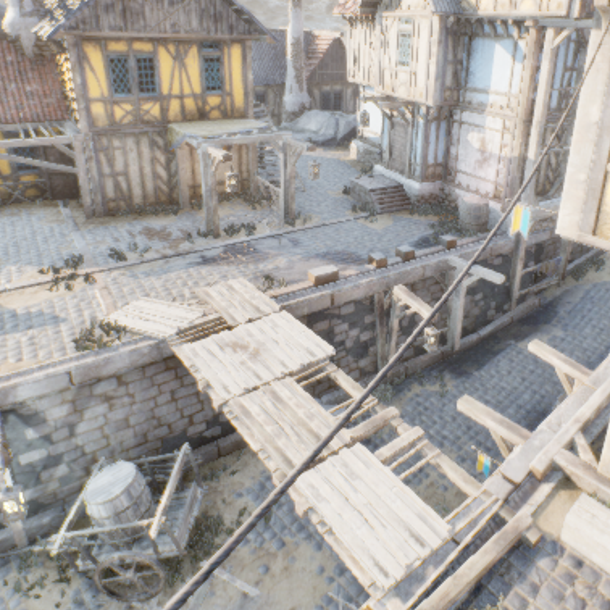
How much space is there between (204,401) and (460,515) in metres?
7.04

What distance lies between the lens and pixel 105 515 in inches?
407

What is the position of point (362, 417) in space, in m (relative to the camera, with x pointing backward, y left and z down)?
(-14.44, -1.63, 2.88)

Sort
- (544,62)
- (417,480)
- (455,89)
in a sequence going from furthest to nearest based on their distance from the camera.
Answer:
(455,89), (544,62), (417,480)

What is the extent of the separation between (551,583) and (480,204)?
1189cm

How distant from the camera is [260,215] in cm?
1865

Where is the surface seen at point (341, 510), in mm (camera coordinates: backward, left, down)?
(-7677, -564, 2750)

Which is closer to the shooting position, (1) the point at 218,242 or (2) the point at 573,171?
(2) the point at 573,171

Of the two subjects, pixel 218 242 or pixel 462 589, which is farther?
pixel 218 242

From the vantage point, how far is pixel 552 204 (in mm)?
16442

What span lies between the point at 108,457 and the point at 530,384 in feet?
36.6

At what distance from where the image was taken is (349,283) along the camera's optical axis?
45.8 feet

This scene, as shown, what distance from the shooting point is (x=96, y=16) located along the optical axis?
1531 centimetres

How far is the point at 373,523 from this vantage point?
7423 mm

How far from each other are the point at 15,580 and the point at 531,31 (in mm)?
17633

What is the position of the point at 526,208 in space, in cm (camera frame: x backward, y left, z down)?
(-683, -313, -136)

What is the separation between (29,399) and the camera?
11182mm

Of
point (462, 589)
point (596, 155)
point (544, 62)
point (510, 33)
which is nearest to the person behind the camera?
point (596, 155)

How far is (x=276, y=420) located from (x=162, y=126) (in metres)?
12.7

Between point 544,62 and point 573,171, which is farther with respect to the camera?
point 544,62

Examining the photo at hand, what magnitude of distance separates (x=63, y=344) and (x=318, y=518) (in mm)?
7064

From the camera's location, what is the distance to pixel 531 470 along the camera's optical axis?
323 inches

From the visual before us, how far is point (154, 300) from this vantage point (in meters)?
13.1
